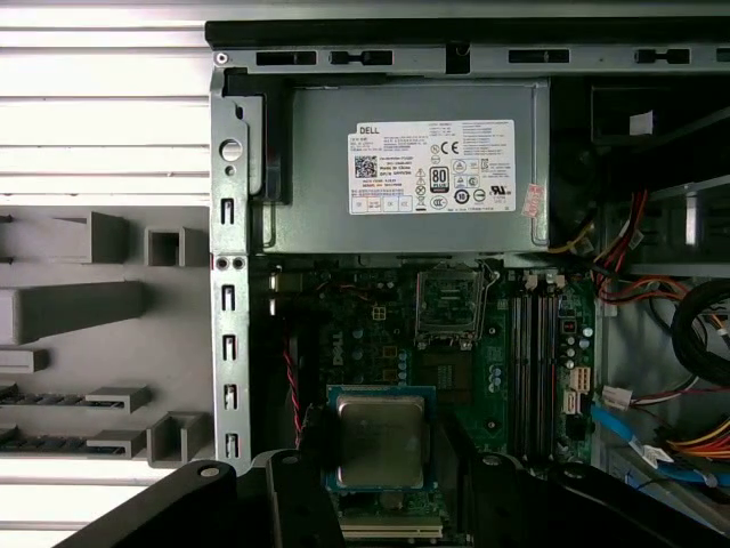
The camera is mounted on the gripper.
Question: Which one is more distant from the lens: the spot at pixel column 439, row 23 or the spot at pixel column 65, row 354?
Answer: The spot at pixel column 65, row 354.

Question: Work out how far the spot at pixel column 138, row 99 is from the camera's viewpoint. A rough figure will do.
Answer: 37 centimetres.

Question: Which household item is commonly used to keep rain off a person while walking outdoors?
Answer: An umbrella

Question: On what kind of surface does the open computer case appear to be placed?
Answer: The case appears to rest on a pale surface with long parallel grooves.

Question: How far away from the viewer does the spot at pixel column 129, row 70 sit? A rough figure will do.
Answer: 37 centimetres.

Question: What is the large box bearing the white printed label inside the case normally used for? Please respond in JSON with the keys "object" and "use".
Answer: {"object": "power supply unit", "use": "supplying electrical power to the computer's components"}

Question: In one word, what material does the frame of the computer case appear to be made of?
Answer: Metal

Question: hey which is further back, the cpu at column 381, row 440 or the spot at pixel column 554, row 276
Answer: The spot at pixel column 554, row 276.

